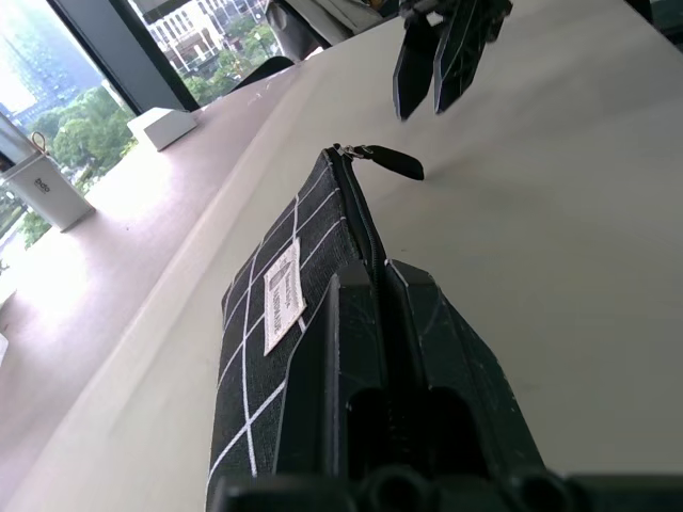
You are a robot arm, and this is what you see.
**Question:** For this image, determine the depth of pixel 167,353. I need it in mm. Roughly is fine.
**Answer:** 256 mm

**Question:** Quick one: pixel 153,244 nearer the lens than pixel 154,347?
**Answer:** no

**Question:** quick q: pixel 678,65 farther from cam than pixel 187,196?
**Answer:** no

